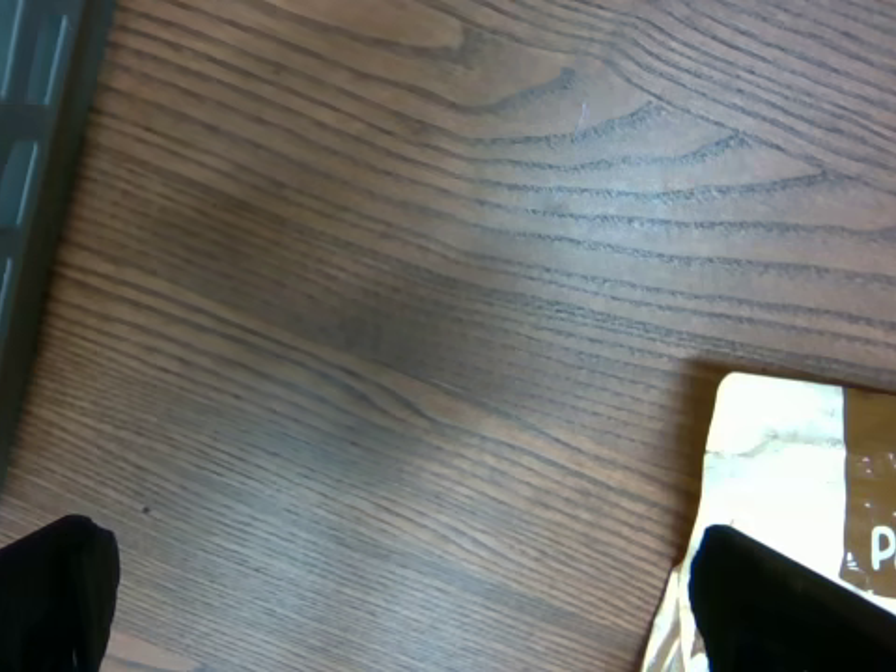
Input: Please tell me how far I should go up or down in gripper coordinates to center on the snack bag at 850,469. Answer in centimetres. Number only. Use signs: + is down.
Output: 5
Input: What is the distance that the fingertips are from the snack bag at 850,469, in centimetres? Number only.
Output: 18
